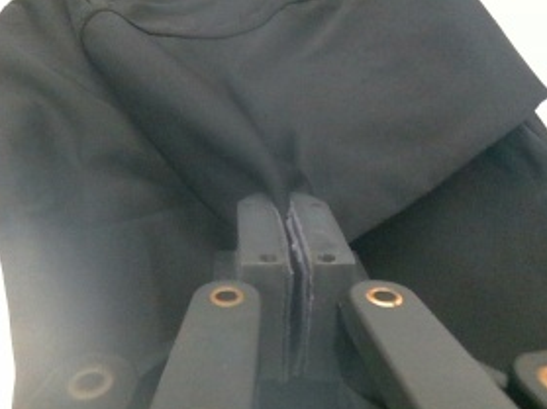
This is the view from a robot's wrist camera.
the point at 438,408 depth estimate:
0.050 m
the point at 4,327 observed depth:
0.145 m
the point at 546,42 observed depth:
0.209 m
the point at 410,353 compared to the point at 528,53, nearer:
the point at 410,353
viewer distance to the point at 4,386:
0.129 m
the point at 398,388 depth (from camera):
0.055 m
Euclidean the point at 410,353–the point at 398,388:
0.007 m
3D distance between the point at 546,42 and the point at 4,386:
0.264 m
